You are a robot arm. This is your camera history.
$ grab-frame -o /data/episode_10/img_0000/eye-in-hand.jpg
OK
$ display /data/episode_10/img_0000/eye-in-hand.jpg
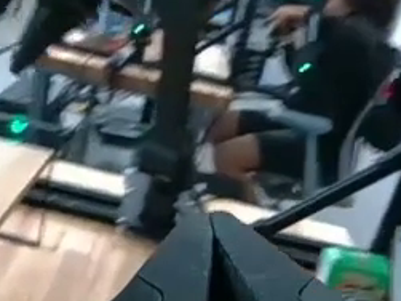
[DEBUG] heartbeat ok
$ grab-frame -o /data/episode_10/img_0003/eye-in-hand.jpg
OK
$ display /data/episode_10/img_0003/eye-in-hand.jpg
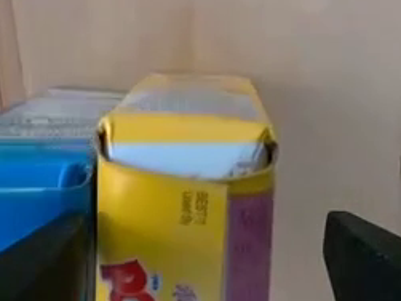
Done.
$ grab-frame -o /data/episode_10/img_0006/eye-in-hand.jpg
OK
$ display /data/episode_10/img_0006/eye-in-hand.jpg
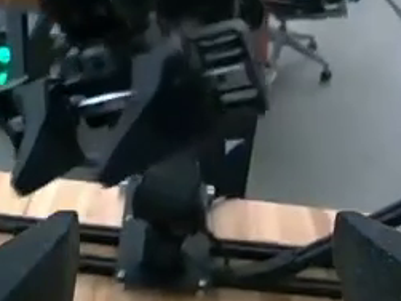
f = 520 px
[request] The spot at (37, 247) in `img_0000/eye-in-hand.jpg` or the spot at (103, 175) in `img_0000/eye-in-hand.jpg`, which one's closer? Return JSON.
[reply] {"result": "spot at (37, 247) in `img_0000/eye-in-hand.jpg`"}
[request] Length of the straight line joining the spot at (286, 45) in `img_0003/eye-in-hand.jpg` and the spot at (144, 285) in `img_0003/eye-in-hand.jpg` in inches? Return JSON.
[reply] {"result_in": 5.8}
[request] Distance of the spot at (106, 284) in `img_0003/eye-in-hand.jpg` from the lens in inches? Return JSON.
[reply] {"result_in": 4.5}
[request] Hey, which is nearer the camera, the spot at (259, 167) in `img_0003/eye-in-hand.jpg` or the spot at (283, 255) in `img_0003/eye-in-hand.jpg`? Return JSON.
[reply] {"result": "spot at (259, 167) in `img_0003/eye-in-hand.jpg`"}
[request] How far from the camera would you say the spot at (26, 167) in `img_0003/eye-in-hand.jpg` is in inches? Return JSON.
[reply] {"result_in": 4.5}
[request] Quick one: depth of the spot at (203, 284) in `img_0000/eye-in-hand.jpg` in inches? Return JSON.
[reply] {"result_in": 2.9}
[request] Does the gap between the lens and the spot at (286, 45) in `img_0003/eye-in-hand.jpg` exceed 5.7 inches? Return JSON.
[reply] {"result": true}
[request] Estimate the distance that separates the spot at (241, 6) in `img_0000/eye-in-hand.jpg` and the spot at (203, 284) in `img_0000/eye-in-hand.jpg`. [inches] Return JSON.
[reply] {"result_in": 94.6}
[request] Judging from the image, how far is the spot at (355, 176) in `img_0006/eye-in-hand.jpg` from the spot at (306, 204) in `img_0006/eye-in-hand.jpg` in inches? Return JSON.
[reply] {"result_in": 13.2}
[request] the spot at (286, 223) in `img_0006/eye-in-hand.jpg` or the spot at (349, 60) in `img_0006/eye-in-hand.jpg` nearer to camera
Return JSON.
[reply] {"result": "spot at (286, 223) in `img_0006/eye-in-hand.jpg`"}
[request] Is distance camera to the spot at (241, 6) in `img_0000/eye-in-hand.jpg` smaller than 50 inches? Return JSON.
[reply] {"result": false}
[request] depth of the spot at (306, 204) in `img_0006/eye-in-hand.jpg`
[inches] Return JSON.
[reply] {"result_in": 84.3}
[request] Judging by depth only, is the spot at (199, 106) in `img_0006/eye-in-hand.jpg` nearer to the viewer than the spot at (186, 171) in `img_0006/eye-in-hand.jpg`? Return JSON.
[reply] {"result": true}
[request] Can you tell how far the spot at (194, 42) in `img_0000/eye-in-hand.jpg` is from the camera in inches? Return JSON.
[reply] {"result_in": 26.4}
